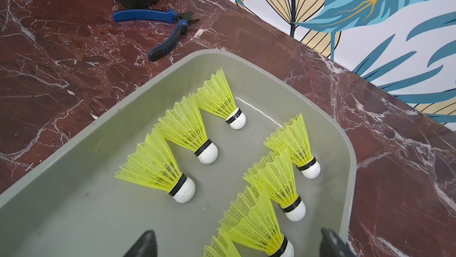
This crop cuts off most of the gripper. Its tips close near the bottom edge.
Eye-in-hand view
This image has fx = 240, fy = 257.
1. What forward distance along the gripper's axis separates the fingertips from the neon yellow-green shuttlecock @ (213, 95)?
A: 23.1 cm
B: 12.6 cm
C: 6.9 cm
A
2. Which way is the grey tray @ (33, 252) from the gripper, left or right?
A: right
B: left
B
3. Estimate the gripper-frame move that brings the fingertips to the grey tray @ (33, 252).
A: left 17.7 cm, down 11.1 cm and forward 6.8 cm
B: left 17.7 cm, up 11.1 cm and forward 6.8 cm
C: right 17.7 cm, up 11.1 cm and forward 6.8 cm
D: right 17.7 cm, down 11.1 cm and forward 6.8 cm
A
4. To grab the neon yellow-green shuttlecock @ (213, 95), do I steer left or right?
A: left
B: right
A
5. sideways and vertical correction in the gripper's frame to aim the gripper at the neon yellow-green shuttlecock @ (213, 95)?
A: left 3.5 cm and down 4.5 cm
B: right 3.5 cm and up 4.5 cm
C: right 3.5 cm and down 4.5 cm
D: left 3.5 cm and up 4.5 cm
A
